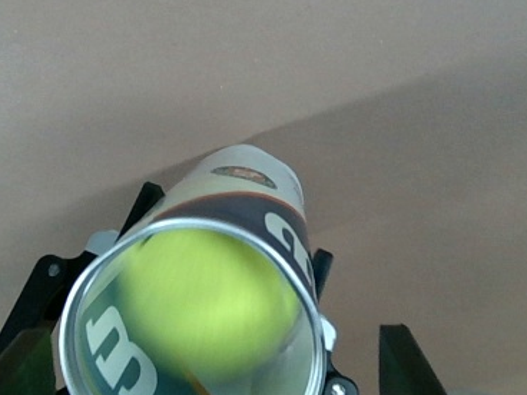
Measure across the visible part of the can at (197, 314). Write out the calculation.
True size ≈ 7.6 cm
Opposite edges: (60, 336), (315, 296)
Apparent size = √((315 − 60)² + (336 − 296)²) = 258 px
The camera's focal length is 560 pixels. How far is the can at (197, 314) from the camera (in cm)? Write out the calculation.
Distance from the camera = focal length × true size ÷ apparent size = 560 × 7.6 ÷ 258 = 16.5 cm
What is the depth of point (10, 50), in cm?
34.7
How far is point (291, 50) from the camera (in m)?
0.341
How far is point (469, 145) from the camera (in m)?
0.348
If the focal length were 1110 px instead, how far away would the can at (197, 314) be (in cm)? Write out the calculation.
Distance from the camera = focal length × true size ÷ apparent size = 1110 × 7.6 ÷ 258 = 32.7 cm
